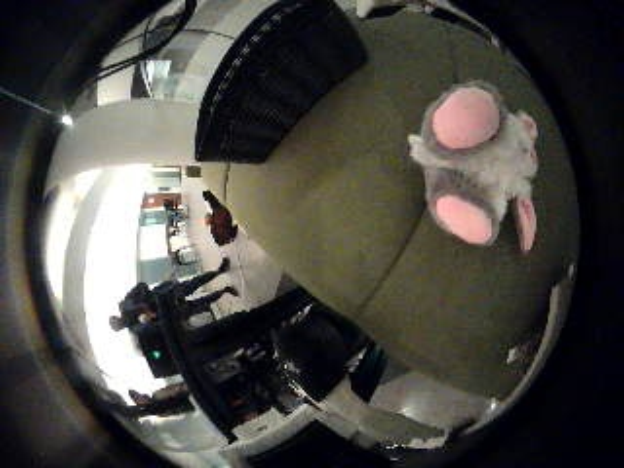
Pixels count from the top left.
> Work out how much farther the point at 277,127 lies from the camera than the point at 369,108 does. (Unit: centimeters) Roughly is fine. Digits only.
7
> i need the depth for the point at 406,151
(Unit: centimeters) Roughly is fine. Digits only.
15
> Which is the closer of the two, the point at 229,270 or the point at 414,289?
point at 414,289
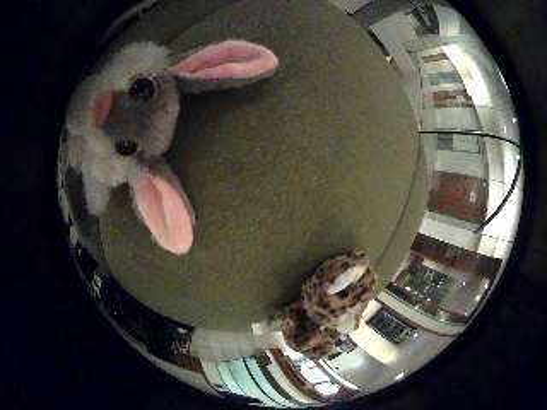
> Work out how much farther the point at 376,70 lies from the camera than the point at 236,176 does. (Unit: centimeters) Roughly is fine. Digits only.
8
> i need the depth for the point at 318,195
(Unit: centimeters) Roughly is fine. Digits only.
14
> Which is the closer of the two, the point at 197,168 or the point at 320,151?
point at 197,168
